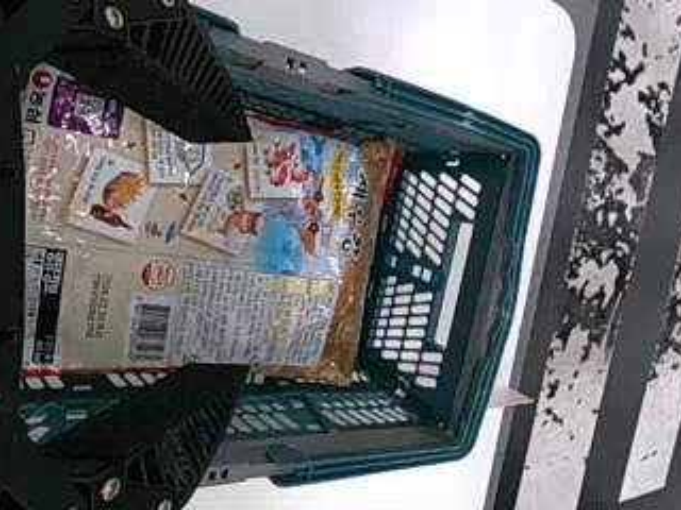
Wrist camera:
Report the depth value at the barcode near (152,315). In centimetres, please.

~24.9 cm.

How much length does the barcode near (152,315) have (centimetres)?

~3.1 cm.

